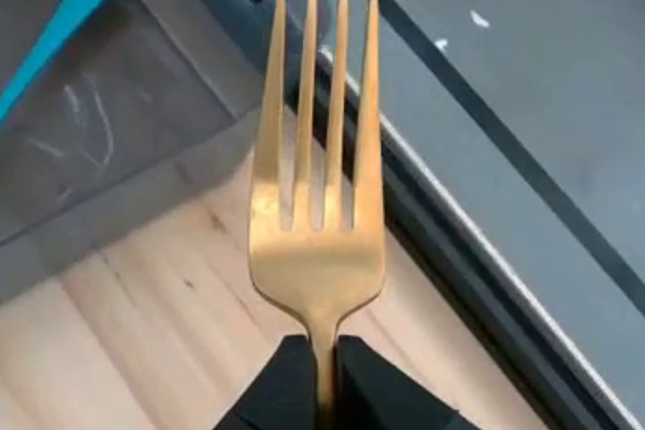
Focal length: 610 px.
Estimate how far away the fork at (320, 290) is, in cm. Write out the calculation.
Physical span ~ 2.2 cm
Edges: (259, 290), (380, 290)
Span in the image = 380 - 259 = 121 px
Distance = focal length * physical span / span in the image = 610 * 2.2 / 121 = 11.1 cm
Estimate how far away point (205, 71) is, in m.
0.268
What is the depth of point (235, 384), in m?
0.224
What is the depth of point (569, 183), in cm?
147.5
